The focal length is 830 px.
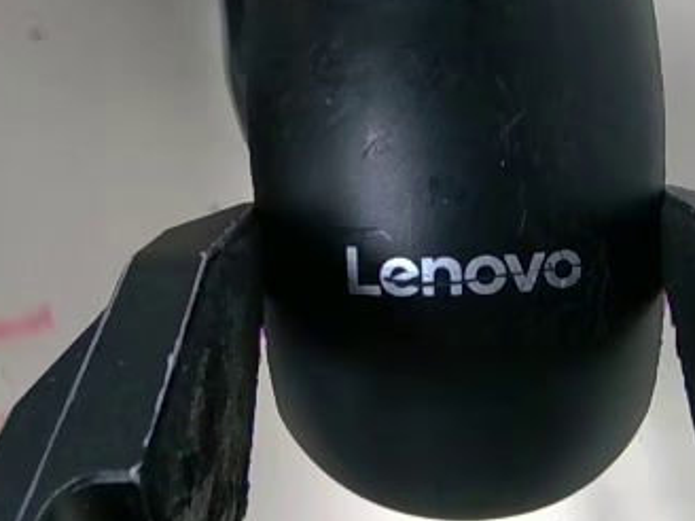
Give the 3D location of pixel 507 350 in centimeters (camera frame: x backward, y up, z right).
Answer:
(-8.8, -0.9, 1.7)

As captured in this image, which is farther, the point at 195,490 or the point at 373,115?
the point at 373,115

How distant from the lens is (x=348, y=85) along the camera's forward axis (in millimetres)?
89

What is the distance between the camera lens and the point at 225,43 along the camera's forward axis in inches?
7.73

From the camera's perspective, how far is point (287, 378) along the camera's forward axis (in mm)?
101

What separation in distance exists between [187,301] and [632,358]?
0.053 metres

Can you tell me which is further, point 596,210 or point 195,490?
point 596,210

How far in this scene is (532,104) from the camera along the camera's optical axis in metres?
0.087

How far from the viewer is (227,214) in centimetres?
9.5

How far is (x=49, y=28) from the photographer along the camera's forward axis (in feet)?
0.653

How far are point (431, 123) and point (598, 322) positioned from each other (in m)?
0.028

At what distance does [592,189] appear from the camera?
0.088 m

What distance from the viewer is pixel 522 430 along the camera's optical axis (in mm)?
91

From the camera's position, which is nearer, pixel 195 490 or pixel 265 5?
pixel 195 490

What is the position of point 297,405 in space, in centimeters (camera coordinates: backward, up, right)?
(-10.1, -1.7, -0.6)

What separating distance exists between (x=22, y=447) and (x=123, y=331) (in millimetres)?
11

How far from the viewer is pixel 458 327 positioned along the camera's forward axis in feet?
0.287

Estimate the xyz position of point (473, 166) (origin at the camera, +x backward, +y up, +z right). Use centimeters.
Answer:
(-8.6, 1.0, 1.3)

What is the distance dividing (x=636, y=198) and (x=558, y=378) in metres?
0.022
